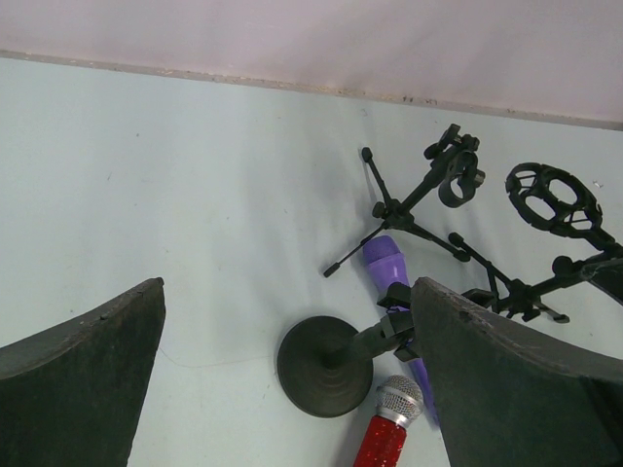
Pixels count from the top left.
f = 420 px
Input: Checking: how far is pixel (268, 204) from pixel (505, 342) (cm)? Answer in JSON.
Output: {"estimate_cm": 47.0}
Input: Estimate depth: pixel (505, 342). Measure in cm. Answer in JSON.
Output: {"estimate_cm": 8.8}
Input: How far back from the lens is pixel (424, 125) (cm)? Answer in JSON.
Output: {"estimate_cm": 69.3}
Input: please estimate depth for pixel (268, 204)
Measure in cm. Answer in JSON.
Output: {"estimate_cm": 54.4}
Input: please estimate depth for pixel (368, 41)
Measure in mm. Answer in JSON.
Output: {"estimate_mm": 610}
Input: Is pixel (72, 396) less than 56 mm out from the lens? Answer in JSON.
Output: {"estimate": false}
